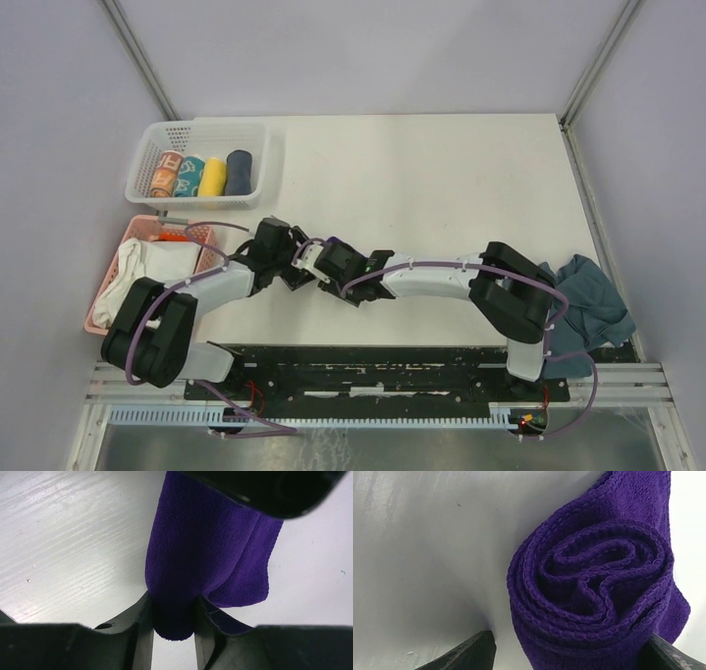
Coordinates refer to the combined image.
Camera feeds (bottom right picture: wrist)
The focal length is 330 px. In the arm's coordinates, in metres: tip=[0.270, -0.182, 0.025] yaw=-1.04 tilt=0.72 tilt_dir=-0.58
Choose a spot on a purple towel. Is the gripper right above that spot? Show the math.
Purple towel: pixel (592, 586)
Going straight down, the gripper lands at: (561, 636)
Error right in the picture ≈ 0.004 m
Error up in the picture ≈ 0.031 m
Picture right, in the arm's axes = (cos(yaw), sin(yaw)) = (cos(-1.04), sin(-1.04)) = (0.506, -0.862)
Picture up, in the arm's axes = (-sin(yaw), cos(yaw)) = (0.862, 0.506)
Move = error right · picture right + error up · picture up = 0.004 · (0.506, -0.862) + 0.031 · (0.862, 0.506) = (0.029, 0.012) m
Target = tip + move = (0.270, -0.182) + (0.029, 0.012) = (0.299, -0.170) m
Distance to move = √(0.029² + 0.012²) = 0.031 m
Lined up (within 0.02 m)? 0.031 ≥ 0.02, so no
